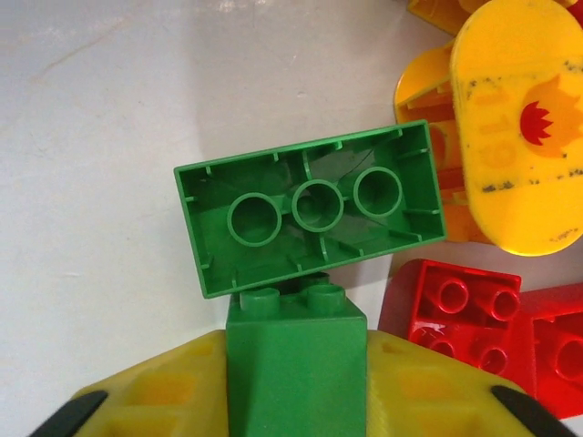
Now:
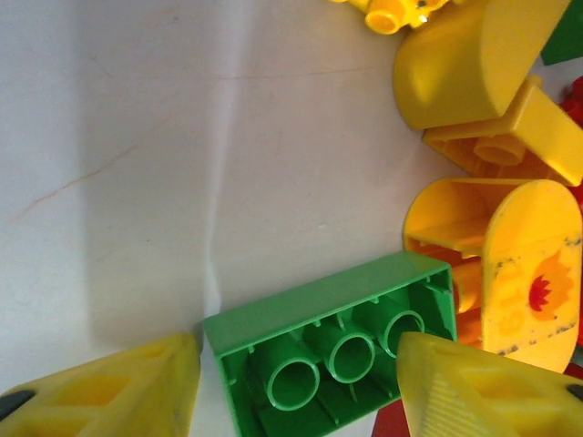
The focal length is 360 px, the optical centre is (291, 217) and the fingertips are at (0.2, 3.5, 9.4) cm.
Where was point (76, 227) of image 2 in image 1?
[81, 87]
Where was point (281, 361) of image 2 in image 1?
[241, 194]
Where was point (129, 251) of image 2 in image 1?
[124, 110]
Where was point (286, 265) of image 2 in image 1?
[268, 131]
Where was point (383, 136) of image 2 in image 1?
[361, 6]
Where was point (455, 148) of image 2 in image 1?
[443, 10]
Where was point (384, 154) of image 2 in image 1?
[364, 24]
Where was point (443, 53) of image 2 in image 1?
out of view
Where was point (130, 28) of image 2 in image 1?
out of view
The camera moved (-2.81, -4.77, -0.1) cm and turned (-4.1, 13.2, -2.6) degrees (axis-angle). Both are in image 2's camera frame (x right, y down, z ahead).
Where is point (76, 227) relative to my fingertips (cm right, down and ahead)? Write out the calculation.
Same point in image 1: (81, 87)
Lens distortion: small
Corrected for the turn = (81, 87) rotated by (4.1, -13.2, 2.6) degrees = (-52, 15)
Disparity in y = 15 - 227 = -212 px
Pixels from centre = 15 - 217 = -202 px
Depth = (focal length * move down - pixels from centre * move ahead) / disparity = (360 * (-4.77) - (-202) * (-0.1)) / (-212) = (-1717.2 - 20.2) / (-212) = -1737.4 / (-212) = 8.2 cm
Right of the camera = (x - centre x) * depth / focal length = (76 - 291) * 8.2 / 360 = -4.9 cm
Down from the camera = (y - centre y) * depth / focal length = (227 - 217) * 8.2 / 360 = 0.2 cm
Offset = (right, down, depth) - fingertips = (-4.9, 0.2, 8.2) - (0.2, 3.5, 9.4) = (-5.1, -3.3, -1.2) cm
If I closed now, would that point be between the fingertips? no
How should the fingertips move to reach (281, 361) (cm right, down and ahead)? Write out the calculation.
Same point in image 1: (241, 194)
Lens distortion: small
Corrected for the turn = (241, 194) rotated by (4.1, -13.2, 2.6) degrees = (153, 161)
Disparity in y = 161 - 361 = -200 px
Pixels from centre = 161 - 217 = -56 px
Depth = (focal length * move down - pixels from centre * move ahead) / disparity = (360 * (-4.77) - (-56) * (-0.1)) / (-200) = (-1717.2 - 5.6) / (-200) = -1722.8 / (-200) = 8.6 cm
Right of the camera = (x - centre x) * depth / focal length = (281 - 291) * 8.6 / 360 = -0.2 cm
Down from the camera = (y - centre y) * depth / focal length = (361 - 217) * 8.6 / 360 = 3.4 cm
Offset = (right, down, depth) - fingertips = (-0.2, 3.4, 8.6) - (0.2, 3.5, 9.4) = (-0.4, -0.1, -0.8) cm
If I closed now, would that point be between the fingertips? yes
